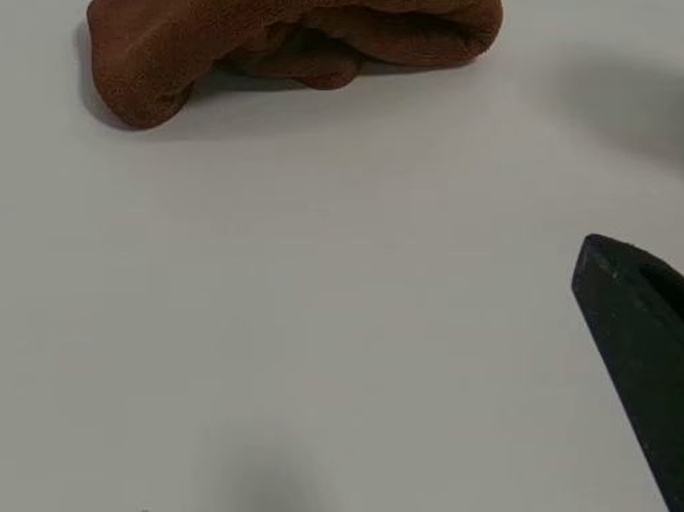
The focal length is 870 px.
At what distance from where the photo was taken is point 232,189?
270 millimetres

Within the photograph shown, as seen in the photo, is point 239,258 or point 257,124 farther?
point 257,124

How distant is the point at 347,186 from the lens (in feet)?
0.905

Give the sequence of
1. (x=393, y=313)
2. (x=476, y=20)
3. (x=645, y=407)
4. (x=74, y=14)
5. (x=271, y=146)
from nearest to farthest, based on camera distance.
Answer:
(x=645, y=407)
(x=393, y=313)
(x=271, y=146)
(x=476, y=20)
(x=74, y=14)

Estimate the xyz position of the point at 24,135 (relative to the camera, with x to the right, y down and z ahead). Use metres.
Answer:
(-0.107, -0.041, 0.283)

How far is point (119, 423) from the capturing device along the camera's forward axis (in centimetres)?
20.4

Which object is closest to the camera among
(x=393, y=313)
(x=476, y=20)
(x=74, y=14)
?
(x=393, y=313)

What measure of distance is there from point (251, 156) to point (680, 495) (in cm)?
19.9

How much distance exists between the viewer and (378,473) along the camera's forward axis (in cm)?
20.3

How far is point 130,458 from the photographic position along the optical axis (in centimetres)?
19.8

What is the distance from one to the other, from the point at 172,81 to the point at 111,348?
9.8 cm

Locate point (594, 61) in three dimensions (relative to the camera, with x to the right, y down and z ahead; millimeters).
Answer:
(89, -71, 339)

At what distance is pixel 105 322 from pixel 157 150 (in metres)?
0.076

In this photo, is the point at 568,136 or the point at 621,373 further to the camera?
the point at 568,136

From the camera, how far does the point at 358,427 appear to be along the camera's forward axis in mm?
211

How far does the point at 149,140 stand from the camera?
0.285m

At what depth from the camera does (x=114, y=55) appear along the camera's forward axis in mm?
284

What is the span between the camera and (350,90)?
314 mm

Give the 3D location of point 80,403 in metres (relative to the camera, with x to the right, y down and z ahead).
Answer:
(-0.065, 0.037, 0.208)

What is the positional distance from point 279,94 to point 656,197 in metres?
0.125

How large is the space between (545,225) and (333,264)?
6.6 cm

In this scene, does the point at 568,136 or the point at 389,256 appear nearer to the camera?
the point at 389,256

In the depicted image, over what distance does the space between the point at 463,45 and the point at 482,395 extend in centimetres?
14.6
